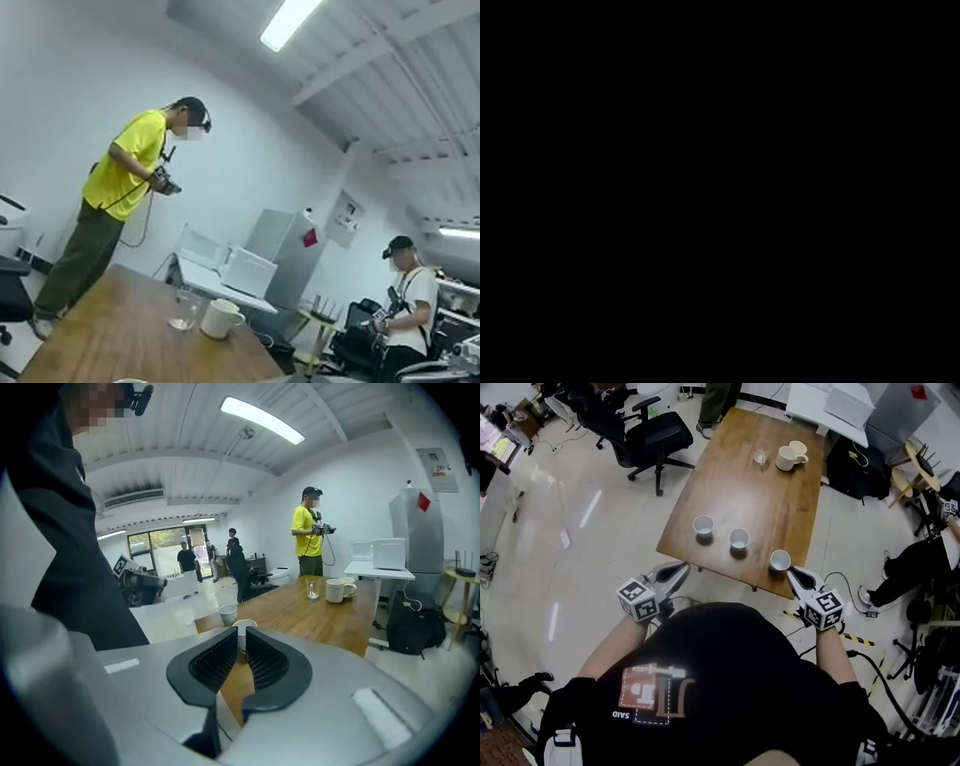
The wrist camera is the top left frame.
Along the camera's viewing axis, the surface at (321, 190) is 2686 millimetres out.
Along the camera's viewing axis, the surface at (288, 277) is 1910 millimetres out.
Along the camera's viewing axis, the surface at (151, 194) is 2166 millimetres out.
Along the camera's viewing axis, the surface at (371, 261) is 2714 millimetres out.
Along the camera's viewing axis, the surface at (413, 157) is 2369 millimetres out.
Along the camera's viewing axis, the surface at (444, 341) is 1556 millimetres out.
